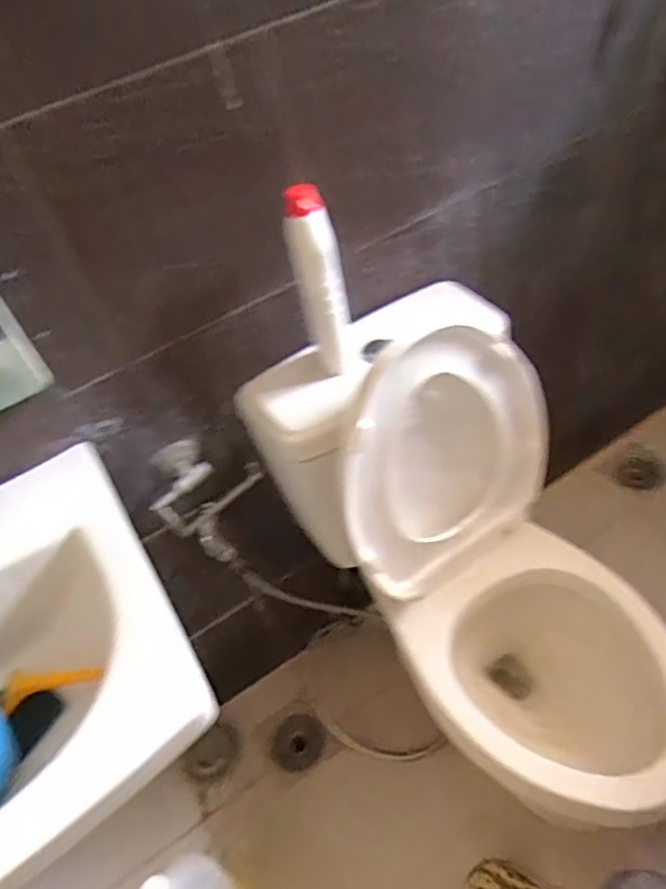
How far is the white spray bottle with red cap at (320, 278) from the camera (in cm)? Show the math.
Edges: (299, 183), (341, 374)
True size ~ 25.7 cm
Size in the image = sqrt((341 - 299)**2 + (374 - 183)**2) = 196 px
Focal length ~ 620 px
Distance = focal length * true size / size in the image = 620 * 25.7 / 196 = 81.3 cm
